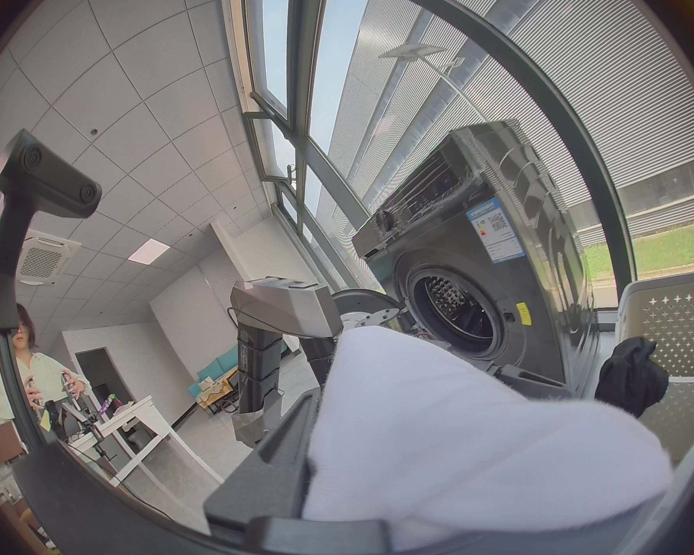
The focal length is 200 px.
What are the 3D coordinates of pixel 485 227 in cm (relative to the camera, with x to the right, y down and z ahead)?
(24.8, -8.9, 31.9)

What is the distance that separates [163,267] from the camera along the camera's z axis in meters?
3.33

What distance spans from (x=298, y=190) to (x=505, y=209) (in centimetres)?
304.3

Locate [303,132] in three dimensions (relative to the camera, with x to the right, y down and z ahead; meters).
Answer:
(-0.400, -1.381, 1.659)

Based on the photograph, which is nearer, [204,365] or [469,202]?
[469,202]

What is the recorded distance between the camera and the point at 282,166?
284.1cm

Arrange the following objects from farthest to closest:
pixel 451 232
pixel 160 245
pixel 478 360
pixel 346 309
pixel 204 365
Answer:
pixel 204 365 > pixel 160 245 > pixel 346 309 > pixel 478 360 > pixel 451 232

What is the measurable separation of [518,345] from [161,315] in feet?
19.65

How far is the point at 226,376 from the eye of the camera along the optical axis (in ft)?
10.04

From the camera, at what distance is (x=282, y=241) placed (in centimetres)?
451.2

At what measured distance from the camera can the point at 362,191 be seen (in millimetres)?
1622

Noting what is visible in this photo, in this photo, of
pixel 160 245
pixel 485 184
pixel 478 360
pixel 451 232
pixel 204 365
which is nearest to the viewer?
pixel 485 184

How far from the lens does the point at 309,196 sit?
2.97 m

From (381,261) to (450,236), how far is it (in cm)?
32.3

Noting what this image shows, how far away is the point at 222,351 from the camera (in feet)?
13.02

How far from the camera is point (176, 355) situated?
381.7cm

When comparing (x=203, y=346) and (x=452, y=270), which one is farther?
(x=203, y=346)

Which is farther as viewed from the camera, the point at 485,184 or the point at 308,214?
the point at 308,214

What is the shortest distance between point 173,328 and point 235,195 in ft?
11.36

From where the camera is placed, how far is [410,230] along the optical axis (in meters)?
0.48

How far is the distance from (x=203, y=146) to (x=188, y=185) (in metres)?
0.68

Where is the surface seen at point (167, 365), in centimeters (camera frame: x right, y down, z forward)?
(-444.2, 219.5, 369.3)

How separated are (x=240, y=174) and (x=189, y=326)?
3576 mm
